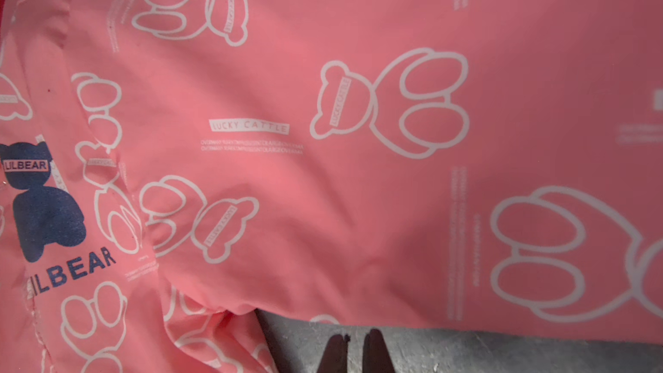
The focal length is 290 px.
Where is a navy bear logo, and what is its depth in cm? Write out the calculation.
Position in the image: (41, 206)
Edges: (31, 143), (55, 243)
Apparent size = sqrt((55 - 31)^2 + (243 - 143)^2) = 103 px
Actual size ≈ 6.0 cm
Distance from the camera = focal length * actual size / apparent size = 290 * 6.0 / 103 = 16.9 cm
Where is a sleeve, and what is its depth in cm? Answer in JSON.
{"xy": [392, 166], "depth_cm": 12.3}
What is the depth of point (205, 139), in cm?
14.8
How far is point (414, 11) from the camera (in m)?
0.118
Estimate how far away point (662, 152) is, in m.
0.091
